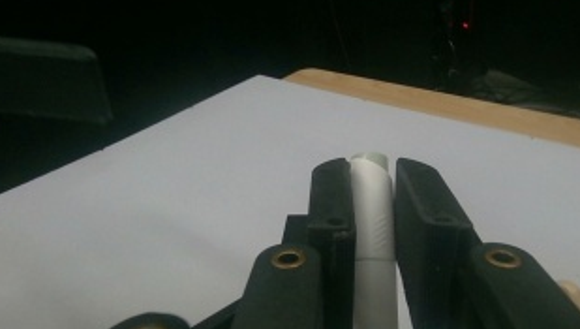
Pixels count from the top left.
Between the spot at pixel (209,123) and the spot at pixel (374,256), the lens is nearest to the spot at pixel (374,256).
Of the spot at pixel (137,94) and the spot at pixel (449,91), the one nearer the lens is the spot at pixel (137,94).
The spot at pixel (447,79) sits 74.4 in from the camera.
In this image, the depth of the spot at pixel (571,188) is roughly 12.0 in.
